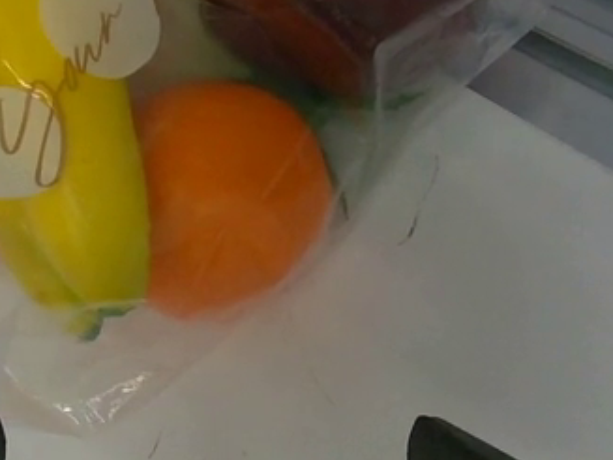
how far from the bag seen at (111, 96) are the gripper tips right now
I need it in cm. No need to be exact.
About 8 centimeters.

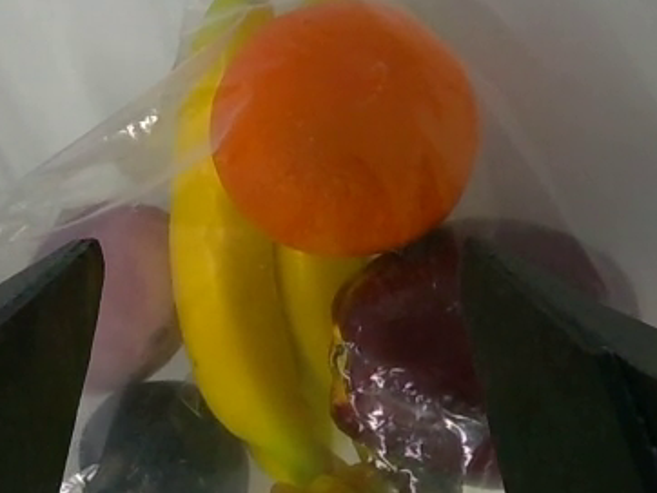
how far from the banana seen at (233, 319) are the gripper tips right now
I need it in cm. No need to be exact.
About 10 centimeters.

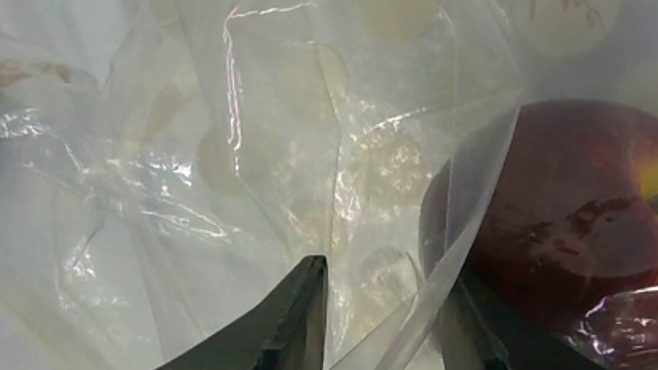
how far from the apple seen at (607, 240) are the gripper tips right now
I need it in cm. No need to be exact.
About 6 centimeters.

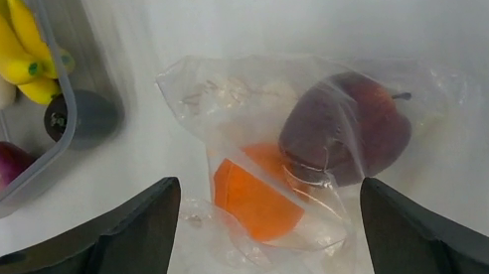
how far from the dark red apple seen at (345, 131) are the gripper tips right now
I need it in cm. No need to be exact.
About 12 centimeters.

